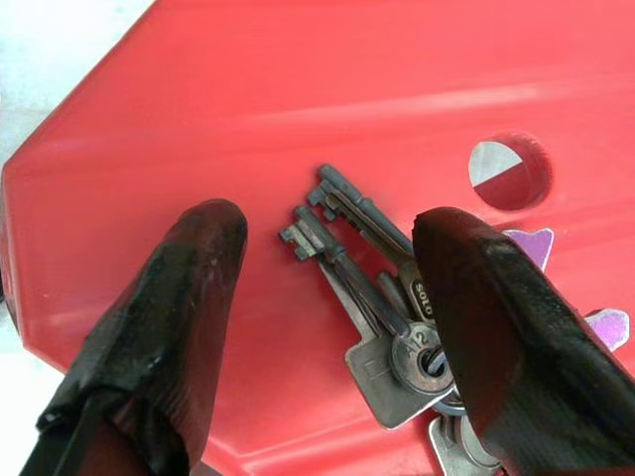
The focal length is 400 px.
Along the optical axis, what's the offset from the point at <37, 175> to the point at <344, 122>?

Around 0.8 inches

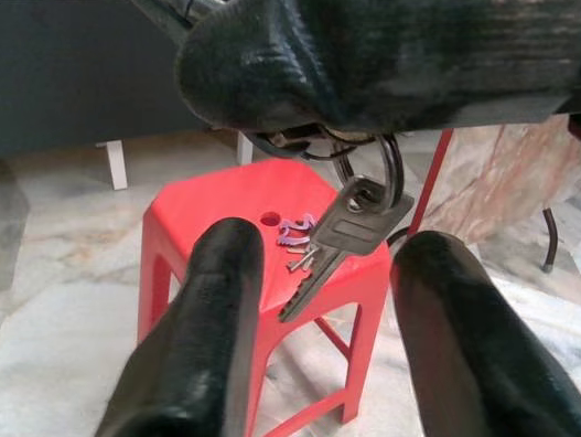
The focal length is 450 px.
Along the optical axis, what's the offset from the point at <190, 205> to the point at <486, 223>?

Around 13.7 inches

